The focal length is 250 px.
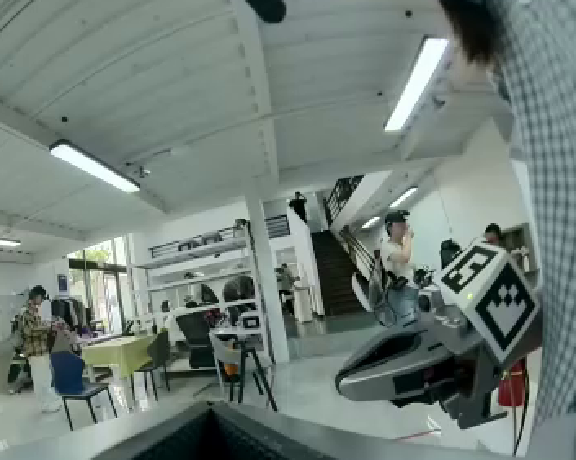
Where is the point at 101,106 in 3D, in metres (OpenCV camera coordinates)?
(-1.479, -1.171, 1.698)

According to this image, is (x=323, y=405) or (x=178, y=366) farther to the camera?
(x=178, y=366)

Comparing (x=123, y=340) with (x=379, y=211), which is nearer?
(x=123, y=340)

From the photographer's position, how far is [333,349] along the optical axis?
3.472 meters

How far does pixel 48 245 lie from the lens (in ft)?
11.449

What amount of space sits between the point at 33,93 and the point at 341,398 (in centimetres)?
366.7

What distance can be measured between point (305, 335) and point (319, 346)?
0.312 m

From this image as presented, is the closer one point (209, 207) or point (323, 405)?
point (323, 405)

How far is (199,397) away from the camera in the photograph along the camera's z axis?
2.179 m

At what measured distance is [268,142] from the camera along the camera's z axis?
2947mm

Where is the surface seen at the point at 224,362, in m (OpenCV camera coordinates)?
(-0.501, 1.145, 1.878)

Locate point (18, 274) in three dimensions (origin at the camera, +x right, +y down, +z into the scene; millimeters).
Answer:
(-5335, 619, 3017)

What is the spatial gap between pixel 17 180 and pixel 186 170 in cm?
216.4

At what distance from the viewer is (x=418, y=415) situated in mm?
1519

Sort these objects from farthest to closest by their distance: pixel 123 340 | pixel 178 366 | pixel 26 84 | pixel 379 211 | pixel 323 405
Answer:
pixel 379 211, pixel 178 366, pixel 123 340, pixel 323 405, pixel 26 84

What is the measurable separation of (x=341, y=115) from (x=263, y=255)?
208.5 cm

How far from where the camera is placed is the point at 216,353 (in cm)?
192.8

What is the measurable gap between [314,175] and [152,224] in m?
2.775

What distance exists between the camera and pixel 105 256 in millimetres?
4257

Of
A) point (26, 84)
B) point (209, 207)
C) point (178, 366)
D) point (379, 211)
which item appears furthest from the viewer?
point (379, 211)

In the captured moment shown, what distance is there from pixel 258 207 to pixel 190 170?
3.794 feet

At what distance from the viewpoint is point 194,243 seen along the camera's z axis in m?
3.524

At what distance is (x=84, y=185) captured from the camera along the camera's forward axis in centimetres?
249.2
